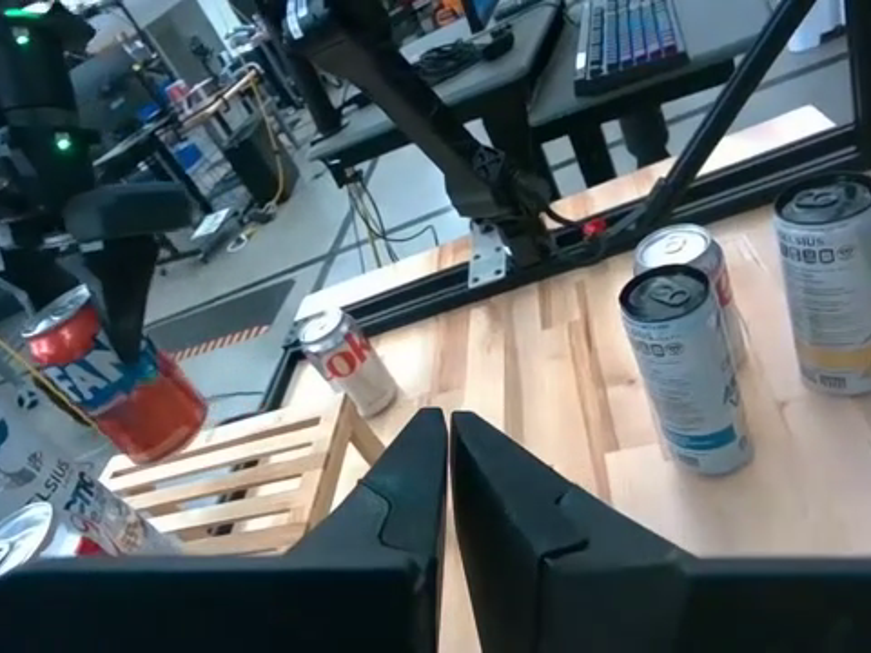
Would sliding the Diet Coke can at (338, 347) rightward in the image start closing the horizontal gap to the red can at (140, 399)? no
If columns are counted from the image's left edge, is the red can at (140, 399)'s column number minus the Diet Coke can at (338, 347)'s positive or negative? negative
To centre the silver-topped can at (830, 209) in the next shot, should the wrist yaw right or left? right
